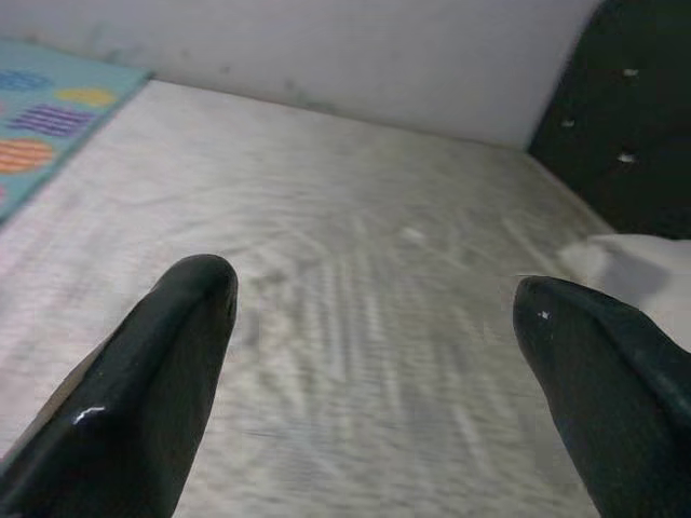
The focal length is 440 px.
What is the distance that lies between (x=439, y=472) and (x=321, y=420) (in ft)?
0.439

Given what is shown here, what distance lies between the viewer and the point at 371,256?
2.476 feet

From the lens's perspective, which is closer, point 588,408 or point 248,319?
point 588,408

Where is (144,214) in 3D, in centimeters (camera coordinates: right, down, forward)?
(-33.3, -7.3, 69.7)

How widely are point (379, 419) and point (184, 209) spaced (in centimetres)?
47.6

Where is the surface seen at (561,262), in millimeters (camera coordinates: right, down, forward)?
(430, 6, 904)

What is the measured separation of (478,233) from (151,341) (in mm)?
911

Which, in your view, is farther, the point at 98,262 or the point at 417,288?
the point at 417,288

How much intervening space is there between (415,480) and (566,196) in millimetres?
1046

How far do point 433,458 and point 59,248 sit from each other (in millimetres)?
545

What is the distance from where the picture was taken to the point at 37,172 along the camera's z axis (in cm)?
71.5

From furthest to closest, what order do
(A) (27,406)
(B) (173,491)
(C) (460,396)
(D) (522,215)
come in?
(D) (522,215) → (C) (460,396) → (A) (27,406) → (B) (173,491)

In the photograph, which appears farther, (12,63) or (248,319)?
(12,63)

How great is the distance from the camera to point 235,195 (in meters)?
0.812

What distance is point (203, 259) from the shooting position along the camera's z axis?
9.7 centimetres

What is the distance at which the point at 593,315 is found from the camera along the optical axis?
0.075 meters

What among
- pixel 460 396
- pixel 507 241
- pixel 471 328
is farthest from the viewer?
pixel 507 241

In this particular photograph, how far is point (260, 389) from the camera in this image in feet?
1.592

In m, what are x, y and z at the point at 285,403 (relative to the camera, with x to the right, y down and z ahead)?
(-0.073, 0.156, 0.478)

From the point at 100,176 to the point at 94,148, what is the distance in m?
0.110

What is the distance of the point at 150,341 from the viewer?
0.066m

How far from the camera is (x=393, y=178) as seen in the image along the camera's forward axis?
1.048m

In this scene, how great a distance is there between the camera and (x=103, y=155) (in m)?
0.812
